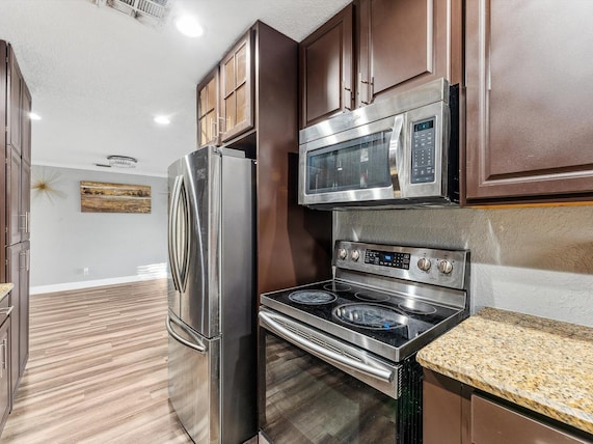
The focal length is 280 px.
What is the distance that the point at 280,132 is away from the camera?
164 centimetres

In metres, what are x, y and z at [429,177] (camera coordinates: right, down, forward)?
(0.48, -0.16, 1.00)

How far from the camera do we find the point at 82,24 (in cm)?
157

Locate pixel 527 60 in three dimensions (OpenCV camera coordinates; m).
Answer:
(0.71, -0.50, 0.85)

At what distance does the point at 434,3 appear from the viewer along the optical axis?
41.4 inches

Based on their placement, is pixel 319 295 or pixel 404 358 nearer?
pixel 404 358

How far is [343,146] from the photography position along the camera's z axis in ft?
4.35

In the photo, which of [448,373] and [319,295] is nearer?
[448,373]

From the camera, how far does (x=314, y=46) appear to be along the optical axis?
5.28 feet

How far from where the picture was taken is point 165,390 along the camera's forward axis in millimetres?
2190

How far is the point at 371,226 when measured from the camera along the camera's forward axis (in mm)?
1690

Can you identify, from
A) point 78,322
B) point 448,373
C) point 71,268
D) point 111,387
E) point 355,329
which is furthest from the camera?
point 71,268

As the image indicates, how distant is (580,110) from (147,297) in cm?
537

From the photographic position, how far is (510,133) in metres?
0.88

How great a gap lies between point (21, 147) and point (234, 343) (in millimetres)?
2225

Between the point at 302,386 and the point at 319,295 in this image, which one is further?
the point at 319,295

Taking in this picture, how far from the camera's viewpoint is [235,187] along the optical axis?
1.53 m

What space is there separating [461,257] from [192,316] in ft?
4.65

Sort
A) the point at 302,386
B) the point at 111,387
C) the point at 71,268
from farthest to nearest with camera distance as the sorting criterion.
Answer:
the point at 71,268
the point at 111,387
the point at 302,386

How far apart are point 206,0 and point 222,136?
0.72 metres

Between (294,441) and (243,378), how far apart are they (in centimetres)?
45

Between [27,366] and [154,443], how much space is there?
1.78 metres

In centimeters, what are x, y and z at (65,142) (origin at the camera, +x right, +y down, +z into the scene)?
(-314, -108, 385)
